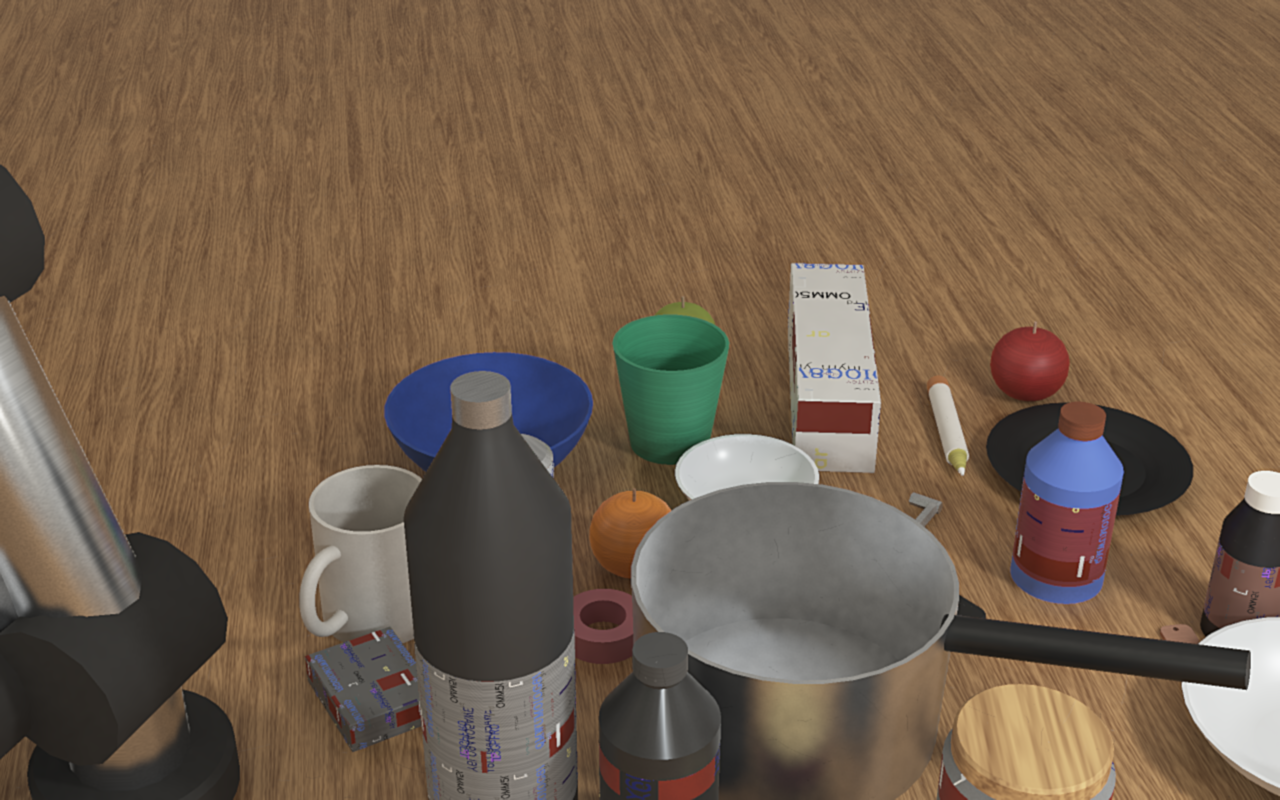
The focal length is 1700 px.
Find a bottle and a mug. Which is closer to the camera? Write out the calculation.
Bottle: pixel (659, 729), depth ≈ 91.4 cm
Mug: pixel (359, 560), depth ≈ 111.9 cm
Compare the depths: 91.4 < 111.9
Closer to the camera: bottle
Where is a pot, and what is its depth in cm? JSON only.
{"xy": [842, 618], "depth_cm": 116.5}
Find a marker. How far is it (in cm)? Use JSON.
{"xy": [948, 423], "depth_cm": 136.7}
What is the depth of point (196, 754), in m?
1.021
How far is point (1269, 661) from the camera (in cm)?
112.1
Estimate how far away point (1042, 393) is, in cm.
140.3
